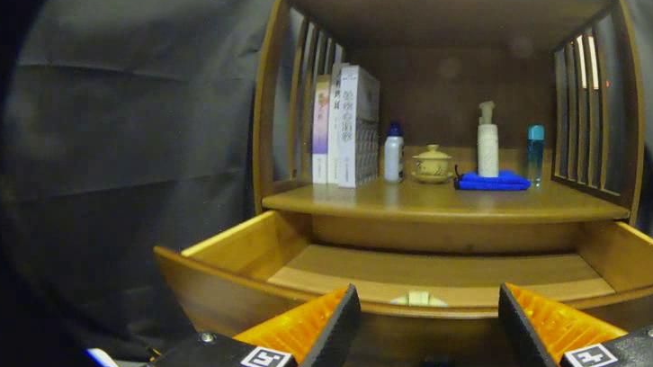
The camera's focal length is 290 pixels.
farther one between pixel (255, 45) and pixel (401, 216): Pixel (255, 45)
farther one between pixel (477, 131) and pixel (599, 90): Pixel (477, 131)
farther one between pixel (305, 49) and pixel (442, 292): Pixel (305, 49)
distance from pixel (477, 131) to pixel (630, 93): 0.400 metres
